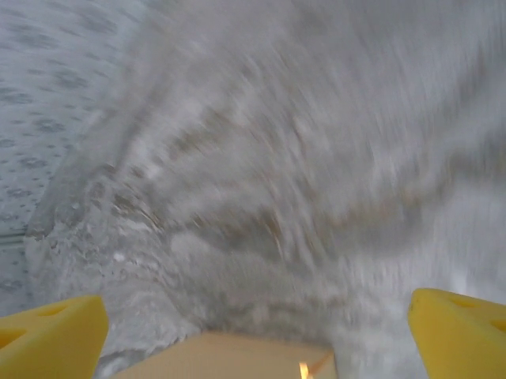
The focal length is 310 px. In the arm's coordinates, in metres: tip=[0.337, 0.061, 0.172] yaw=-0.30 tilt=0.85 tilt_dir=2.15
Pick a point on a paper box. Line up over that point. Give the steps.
Paper box: pixel (213, 355)
Spot straight below the gripper: (407, 247)
Error right in the image ≈ -0.147 m
Error up in the image ≈ -0.098 m
Image right, in the arm's axes = (cos(yaw), sin(yaw)) = (cos(-0.30), sin(-0.30)) = (0.955, -0.296)
Image up, in the arm's axes = (-sin(yaw), cos(yaw)) = (0.296, 0.955)
Move = error right * image right + error up * image up = -0.147 * (0.955, -0.296) + (-0.098) * (0.296, 0.955) = (-0.169, -0.050) m
Goal = tip + move = (0.337, 0.061) + (-0.169, -0.050) = (0.168, 0.011) m
Length of the move = sqrt((-0.169)^2 + (-0.050)^2) = 0.176 m
Lined up already (within 0.02 m)? 0.176 >= 0.02, so no
